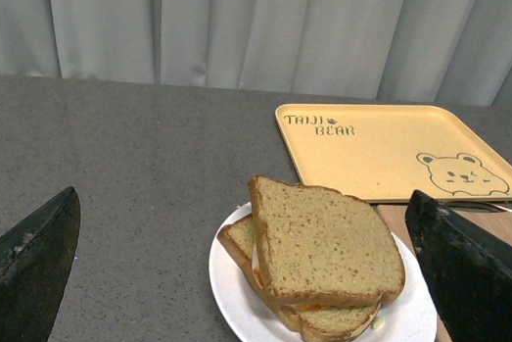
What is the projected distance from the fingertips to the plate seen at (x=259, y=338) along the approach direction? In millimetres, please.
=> About 106 millimetres.
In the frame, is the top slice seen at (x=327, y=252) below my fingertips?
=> Yes.
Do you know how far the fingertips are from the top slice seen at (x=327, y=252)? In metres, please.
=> About 0.271 metres.
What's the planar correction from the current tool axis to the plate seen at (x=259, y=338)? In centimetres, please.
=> Right: 3.4 centimetres, down: 23.1 centimetres.
